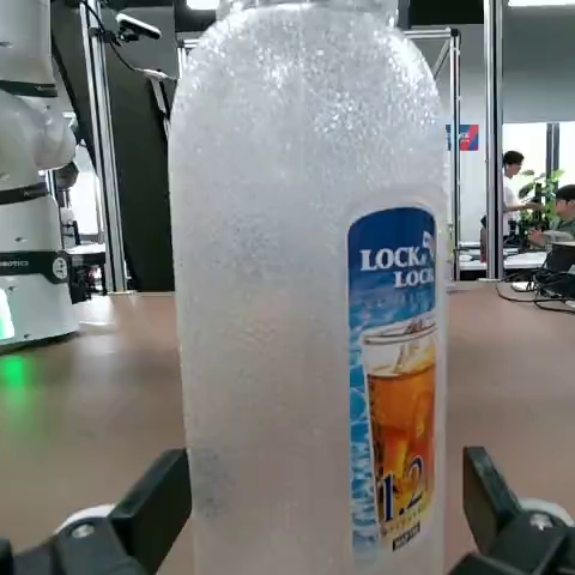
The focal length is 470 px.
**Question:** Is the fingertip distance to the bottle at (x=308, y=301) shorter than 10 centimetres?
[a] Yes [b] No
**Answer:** [a] Yes

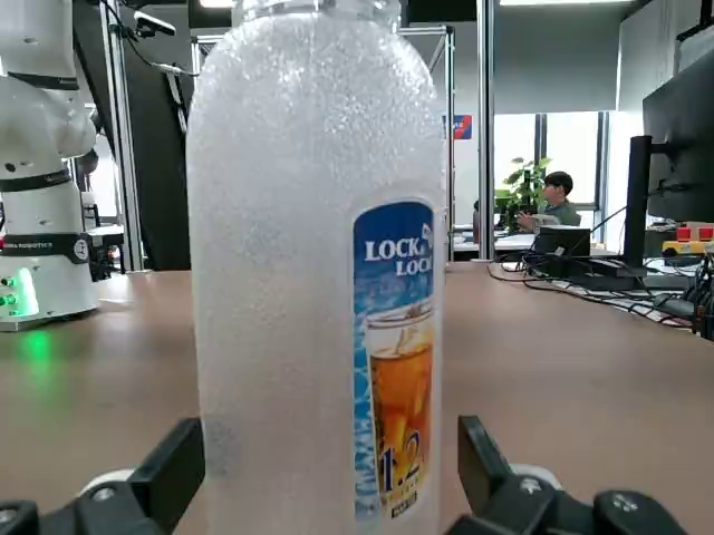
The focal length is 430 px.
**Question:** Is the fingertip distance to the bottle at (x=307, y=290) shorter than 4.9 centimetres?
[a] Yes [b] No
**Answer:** [b] No

